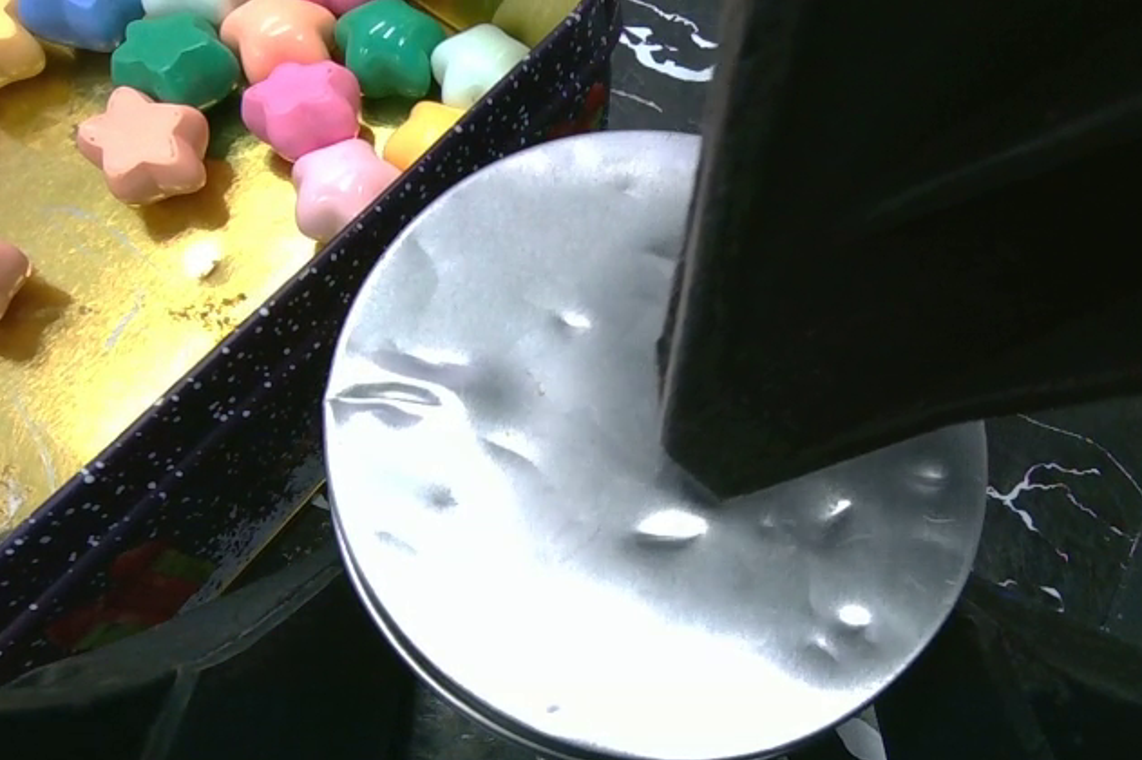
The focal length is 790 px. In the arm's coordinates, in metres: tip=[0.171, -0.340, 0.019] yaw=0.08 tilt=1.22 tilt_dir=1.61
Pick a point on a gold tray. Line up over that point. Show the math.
Gold tray: at (20, 395)
Where the gripper would land: (635, 532)
Gap right in the image ≈ -0.119 m
Gap up in the image ≈ 0.026 m
Image right, in the arm's axes = (cos(yaw), sin(yaw)) = (cos(0.08), sin(0.08)) = (0.997, 0.080)
Image up, in the arm's axes = (-sin(yaw), cos(yaw)) = (-0.080, 0.997)
Move = gap right × image right + gap up × image up = -0.119 × (0.997, 0.080) + 0.026 × (-0.080, 0.997) = (-0.121, 0.016) m
Goal = tip + move = (0.171, -0.340) + (-0.121, 0.016) = (0.050, -0.324) m
Distance to move = √((-0.121)² + 0.016²) = 0.122 m
Lined up already (within 0.02 m)? 0.122 ≥ 0.02, so no
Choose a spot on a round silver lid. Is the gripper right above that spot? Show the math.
Round silver lid: at (659, 627)
Where the gripper would land: (635, 532)
Gap right in the image ≈ -0.003 m
Gap up in the image ≈ -0.024 m
Image right, in the arm's axes = (cos(yaw), sin(yaw)) = (cos(0.08), sin(0.08)) = (0.997, 0.080)
Image up, in the arm's axes = (-sin(yaw), cos(yaw)) = (-0.080, 0.997)
Move = gap right × image right + gap up × image up = -0.003 × (0.997, 0.080) + (-0.024) × (-0.080, 0.997) = (-0.001, -0.024) m
Goal = tip + move = (0.171, -0.340) + (-0.001, -0.024) = (0.170, -0.364) m
Distance to move = √((-0.001)² + (-0.024)²) = 0.024 m
Lined up (within 0.02 m)? 0.024 ≥ 0.02, so no
